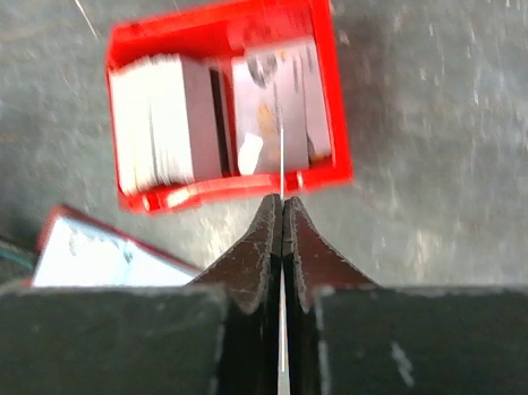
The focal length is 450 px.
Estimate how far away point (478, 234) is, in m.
0.309
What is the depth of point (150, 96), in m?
0.306
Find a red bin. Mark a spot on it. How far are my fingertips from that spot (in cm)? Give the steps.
Where the fingertips would meet: pixel (281, 205), depth: about 14.9 cm
Red bin: pixel (216, 15), depth: about 27.6 cm
Forward = object depth - fingertip depth = 27.6 - 14.9 = 12.7 cm
Right of the fingertips: about -4.2 cm
Down from the fingertips: about -10.4 cm
Total distance = sqrt(forward^2 + right^2 + down^2) = sqrt(12.7^2 + (-4.2)^2 + (-10.4)^2) = 16.9 cm
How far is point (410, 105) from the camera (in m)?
0.323
